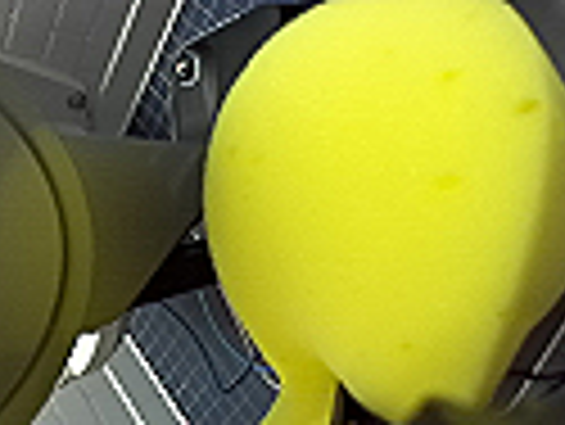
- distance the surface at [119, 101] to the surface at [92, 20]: 194mm.
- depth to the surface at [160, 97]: 952mm.
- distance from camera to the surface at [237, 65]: 579mm.
